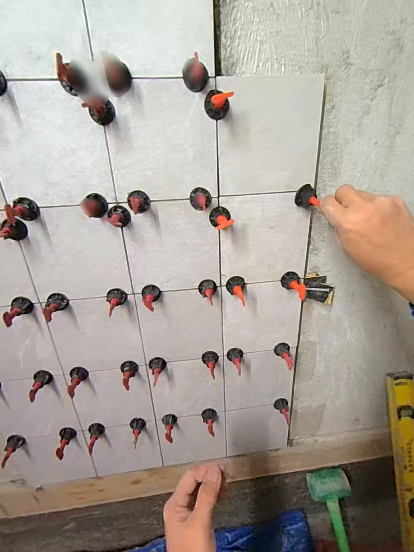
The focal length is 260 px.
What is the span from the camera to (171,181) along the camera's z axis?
377mm

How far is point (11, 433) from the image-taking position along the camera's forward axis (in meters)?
0.52

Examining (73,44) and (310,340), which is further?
(310,340)

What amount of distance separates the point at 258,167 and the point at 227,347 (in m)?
0.33

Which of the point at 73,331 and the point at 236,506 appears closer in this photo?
the point at 73,331

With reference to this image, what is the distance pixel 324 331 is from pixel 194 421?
34.4cm

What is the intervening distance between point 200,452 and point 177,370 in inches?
9.66

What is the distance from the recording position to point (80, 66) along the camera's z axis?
316mm

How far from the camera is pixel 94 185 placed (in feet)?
1.21

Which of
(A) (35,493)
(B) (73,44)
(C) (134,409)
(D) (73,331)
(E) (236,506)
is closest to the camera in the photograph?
(B) (73,44)

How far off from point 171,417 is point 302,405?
311mm

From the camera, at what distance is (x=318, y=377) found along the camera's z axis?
0.59 metres

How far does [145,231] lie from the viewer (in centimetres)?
39.8

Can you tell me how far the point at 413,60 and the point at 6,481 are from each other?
1.10m

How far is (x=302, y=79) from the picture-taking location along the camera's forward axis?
13.56 inches

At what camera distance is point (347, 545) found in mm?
640

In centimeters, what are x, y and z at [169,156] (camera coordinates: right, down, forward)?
(-5.2, -16.7, 36.4)

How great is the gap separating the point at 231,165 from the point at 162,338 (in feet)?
1.03

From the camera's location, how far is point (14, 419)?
19.86 inches

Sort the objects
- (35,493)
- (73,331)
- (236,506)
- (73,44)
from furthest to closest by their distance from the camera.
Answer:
(236,506)
(35,493)
(73,331)
(73,44)

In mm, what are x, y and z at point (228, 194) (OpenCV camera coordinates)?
(33, -124, 395)

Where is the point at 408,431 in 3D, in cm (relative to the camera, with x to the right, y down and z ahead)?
(46.8, 36.2, 60.5)

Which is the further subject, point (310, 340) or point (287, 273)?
point (310, 340)
